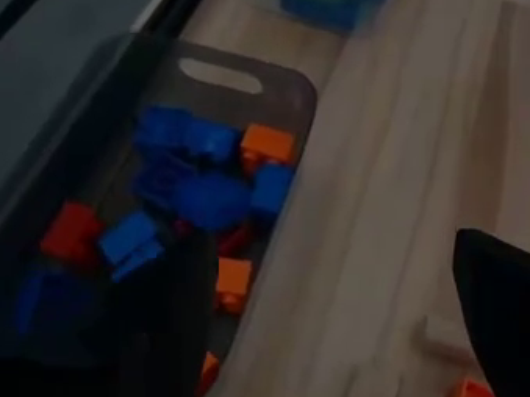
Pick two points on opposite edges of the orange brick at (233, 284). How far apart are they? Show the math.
True size ≈ 2.8 cm
Endpoints: (230, 311), (236, 260)
Size in pixels = √((236 - 230)² + (311 - 260)²) = 51 px
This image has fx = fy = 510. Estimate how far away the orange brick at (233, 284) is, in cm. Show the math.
Depth = focal length · true size / size in pixels = 510 · 2.8 / 51 = 28.0 cm
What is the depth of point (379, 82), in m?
0.398
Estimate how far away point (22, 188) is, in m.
0.279
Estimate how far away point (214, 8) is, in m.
0.438
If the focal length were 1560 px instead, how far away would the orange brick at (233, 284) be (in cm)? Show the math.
Depth = focal length · true size / size in pixels = 1560 · 2.8 / 51 = 85.6 cm
